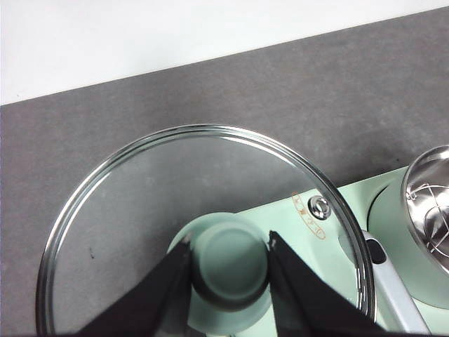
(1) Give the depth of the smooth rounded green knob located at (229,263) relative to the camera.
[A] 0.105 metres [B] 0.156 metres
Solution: A
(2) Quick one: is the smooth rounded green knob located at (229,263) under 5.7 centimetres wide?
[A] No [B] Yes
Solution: B
